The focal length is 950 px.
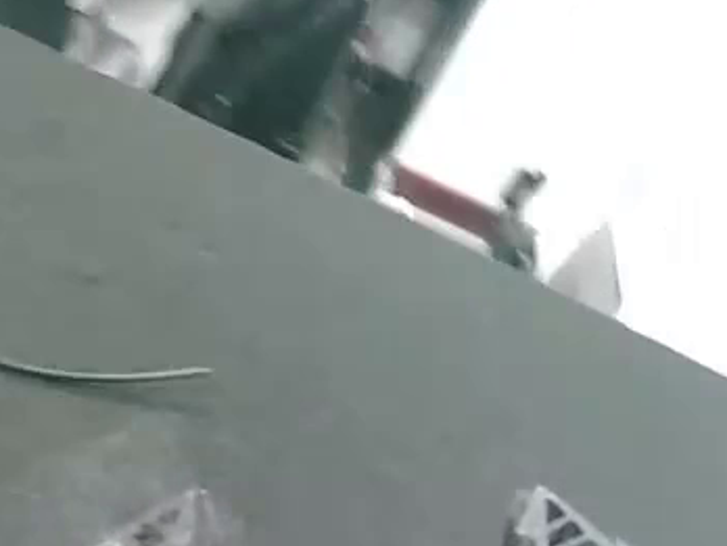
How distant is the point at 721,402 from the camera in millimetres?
504

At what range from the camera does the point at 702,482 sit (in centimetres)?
45.2

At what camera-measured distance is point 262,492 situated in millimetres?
339

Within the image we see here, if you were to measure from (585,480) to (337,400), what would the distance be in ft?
0.390

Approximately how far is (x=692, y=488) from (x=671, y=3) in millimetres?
1342

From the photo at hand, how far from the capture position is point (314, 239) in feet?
1.485

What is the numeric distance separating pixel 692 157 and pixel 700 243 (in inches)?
5.87

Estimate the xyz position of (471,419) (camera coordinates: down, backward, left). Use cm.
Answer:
(6.4, -41.3, -4.7)

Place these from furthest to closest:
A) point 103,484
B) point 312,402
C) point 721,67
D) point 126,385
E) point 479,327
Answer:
point 721,67
point 479,327
point 312,402
point 126,385
point 103,484

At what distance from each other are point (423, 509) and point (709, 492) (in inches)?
6.32

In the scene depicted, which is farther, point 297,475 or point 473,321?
point 473,321

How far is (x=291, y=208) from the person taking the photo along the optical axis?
462mm

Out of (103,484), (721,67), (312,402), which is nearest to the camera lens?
(103,484)

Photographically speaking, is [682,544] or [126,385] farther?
[682,544]

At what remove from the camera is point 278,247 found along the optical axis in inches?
17.21

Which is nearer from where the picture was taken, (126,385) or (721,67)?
(126,385)

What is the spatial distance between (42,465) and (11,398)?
0.029 meters

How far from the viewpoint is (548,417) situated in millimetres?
437

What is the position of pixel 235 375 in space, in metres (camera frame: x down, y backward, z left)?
(0.041, -0.373, 0.051)

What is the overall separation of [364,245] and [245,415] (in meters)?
0.133

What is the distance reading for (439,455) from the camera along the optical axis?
0.391 meters

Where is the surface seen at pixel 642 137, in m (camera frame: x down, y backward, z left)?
(-0.233, -1.729, -0.483)

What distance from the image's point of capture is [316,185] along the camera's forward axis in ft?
1.586
